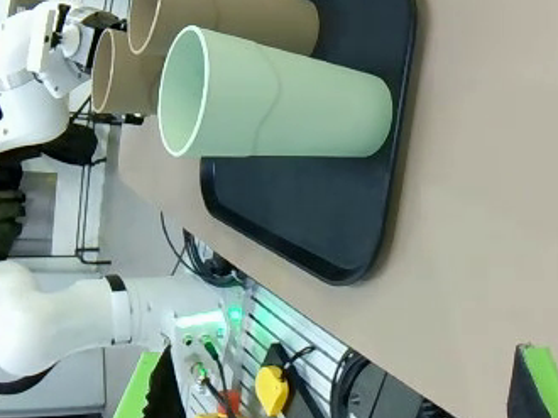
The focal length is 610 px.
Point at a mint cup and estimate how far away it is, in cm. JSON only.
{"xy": [237, 97], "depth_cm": 37.7}
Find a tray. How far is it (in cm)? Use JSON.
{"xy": [317, 210], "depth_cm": 54.5}
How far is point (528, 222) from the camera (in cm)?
36.0
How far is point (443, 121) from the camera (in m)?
0.422
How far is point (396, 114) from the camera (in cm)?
45.4
